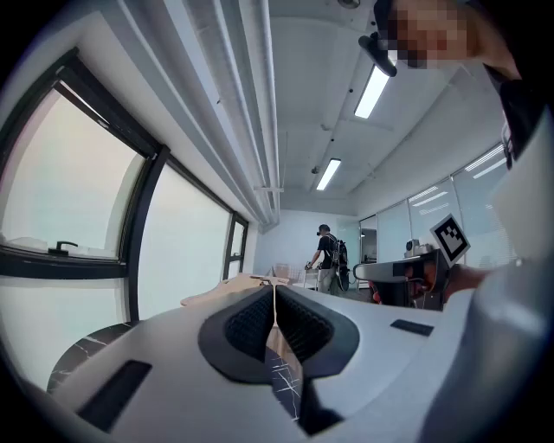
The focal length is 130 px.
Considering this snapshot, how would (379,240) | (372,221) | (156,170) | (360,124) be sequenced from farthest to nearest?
(372,221) → (379,240) → (360,124) → (156,170)

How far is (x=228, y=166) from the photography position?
1.33 m

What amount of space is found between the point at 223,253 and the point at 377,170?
4289 mm

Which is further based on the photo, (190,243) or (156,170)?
(190,243)

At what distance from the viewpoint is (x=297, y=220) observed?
407.8cm

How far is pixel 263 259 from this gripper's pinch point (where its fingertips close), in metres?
3.75

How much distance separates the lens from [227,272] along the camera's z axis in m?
2.14

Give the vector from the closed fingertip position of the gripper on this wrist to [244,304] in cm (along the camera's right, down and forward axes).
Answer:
(-2.8, 0.4, -3.0)

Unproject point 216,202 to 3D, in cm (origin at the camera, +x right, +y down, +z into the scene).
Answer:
(-82.8, -26.9, 178.6)

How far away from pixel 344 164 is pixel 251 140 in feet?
9.52

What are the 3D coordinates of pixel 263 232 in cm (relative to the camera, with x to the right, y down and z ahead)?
(-32.6, 32.9, 393.3)

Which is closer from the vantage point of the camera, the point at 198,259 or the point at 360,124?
the point at 198,259

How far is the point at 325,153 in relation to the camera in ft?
8.64

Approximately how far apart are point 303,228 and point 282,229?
65.3 cm

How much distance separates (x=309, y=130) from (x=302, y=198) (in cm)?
240.6

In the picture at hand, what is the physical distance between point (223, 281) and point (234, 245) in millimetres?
1261

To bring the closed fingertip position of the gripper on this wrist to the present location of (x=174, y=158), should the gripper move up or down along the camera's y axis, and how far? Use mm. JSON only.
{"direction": "up", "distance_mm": 578}

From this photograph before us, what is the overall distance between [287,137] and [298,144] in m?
0.28

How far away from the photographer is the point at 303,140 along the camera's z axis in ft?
7.66

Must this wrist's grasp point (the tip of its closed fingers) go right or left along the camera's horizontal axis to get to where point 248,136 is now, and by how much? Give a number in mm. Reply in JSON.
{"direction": "left", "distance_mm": 214}

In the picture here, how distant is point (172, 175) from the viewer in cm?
95.4

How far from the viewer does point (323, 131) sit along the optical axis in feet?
6.68

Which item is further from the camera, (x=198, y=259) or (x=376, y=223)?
(x=376, y=223)

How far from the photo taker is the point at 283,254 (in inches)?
147.95

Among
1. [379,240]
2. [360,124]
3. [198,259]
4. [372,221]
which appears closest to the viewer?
[198,259]

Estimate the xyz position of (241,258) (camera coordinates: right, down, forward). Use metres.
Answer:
(-0.759, 0.864, 2.954)

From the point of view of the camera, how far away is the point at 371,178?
3.11m
